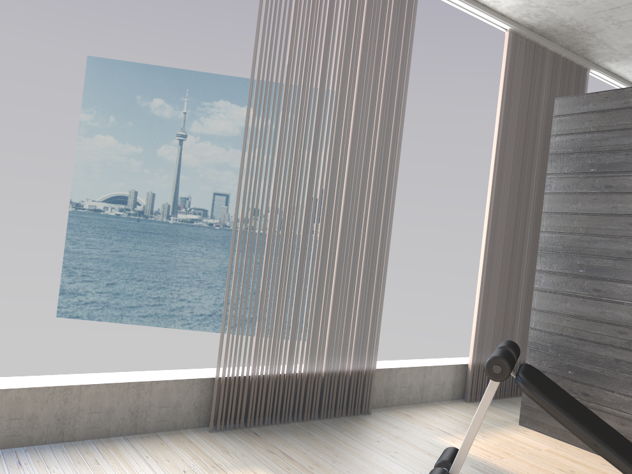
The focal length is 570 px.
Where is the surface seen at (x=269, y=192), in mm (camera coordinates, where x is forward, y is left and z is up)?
(3016, 249, 235)

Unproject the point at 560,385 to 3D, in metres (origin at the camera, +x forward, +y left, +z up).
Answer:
(3.48, -1.50, -0.91)

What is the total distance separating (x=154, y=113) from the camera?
3193cm

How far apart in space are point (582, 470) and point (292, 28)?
9.22ft

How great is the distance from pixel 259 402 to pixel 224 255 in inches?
1170

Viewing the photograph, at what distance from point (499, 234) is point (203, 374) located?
7.88 ft

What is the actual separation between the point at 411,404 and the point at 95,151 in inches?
1230

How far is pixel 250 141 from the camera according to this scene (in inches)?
116

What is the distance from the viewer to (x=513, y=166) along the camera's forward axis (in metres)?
4.22

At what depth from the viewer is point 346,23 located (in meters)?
3.24

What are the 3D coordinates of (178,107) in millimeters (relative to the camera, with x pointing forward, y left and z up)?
(32072, 7785, 7349)

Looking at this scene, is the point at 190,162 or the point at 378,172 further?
the point at 190,162

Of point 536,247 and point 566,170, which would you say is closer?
point 566,170

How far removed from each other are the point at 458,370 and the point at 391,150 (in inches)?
68.0

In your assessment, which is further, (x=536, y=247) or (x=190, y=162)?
(x=190, y=162)

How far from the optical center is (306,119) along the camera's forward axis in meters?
3.16

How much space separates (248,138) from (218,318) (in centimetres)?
1049

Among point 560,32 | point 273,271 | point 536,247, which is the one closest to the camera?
point 273,271

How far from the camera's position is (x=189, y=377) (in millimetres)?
2933

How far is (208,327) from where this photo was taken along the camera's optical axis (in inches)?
1273

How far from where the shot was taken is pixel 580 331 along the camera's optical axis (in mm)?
3411

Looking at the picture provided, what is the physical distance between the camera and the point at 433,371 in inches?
156

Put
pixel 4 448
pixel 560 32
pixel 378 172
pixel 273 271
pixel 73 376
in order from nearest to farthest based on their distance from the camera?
pixel 4 448 < pixel 73 376 < pixel 273 271 < pixel 378 172 < pixel 560 32
